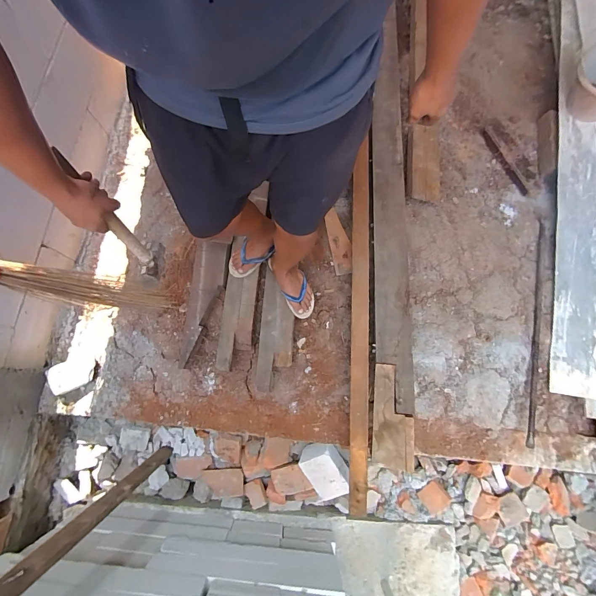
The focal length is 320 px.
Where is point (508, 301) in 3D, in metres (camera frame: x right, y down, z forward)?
(0.878, 0.017, 1.334)

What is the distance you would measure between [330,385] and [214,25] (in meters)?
1.170

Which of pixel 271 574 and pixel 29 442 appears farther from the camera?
pixel 29 442

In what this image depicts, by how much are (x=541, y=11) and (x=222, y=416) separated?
2776 mm

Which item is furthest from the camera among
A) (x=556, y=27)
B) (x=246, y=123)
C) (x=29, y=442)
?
(x=556, y=27)

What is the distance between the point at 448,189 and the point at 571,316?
2.432 feet

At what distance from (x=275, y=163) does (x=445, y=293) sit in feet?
3.539

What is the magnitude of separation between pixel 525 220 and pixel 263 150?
4.814ft

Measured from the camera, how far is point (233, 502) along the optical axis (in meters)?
1.442

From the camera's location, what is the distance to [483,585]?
1414mm

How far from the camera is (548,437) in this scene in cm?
131.0

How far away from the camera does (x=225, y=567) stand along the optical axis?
3.572 feet

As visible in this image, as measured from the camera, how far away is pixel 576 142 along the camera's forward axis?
1471 millimetres

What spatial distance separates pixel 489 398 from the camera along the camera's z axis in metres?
1.257

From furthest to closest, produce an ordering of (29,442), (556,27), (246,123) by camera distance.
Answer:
(556,27), (29,442), (246,123)

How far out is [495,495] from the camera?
1.445 metres

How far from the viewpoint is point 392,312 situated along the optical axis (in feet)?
3.768

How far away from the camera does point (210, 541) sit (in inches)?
46.92

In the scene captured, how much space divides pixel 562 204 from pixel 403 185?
740 mm

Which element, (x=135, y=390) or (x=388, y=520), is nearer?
(x=135, y=390)

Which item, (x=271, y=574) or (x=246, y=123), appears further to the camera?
(x=271, y=574)

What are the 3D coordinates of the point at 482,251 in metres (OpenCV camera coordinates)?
(0.797, -0.202, 1.379)

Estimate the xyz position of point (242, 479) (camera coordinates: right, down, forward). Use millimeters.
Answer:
(-254, 827, 1458)
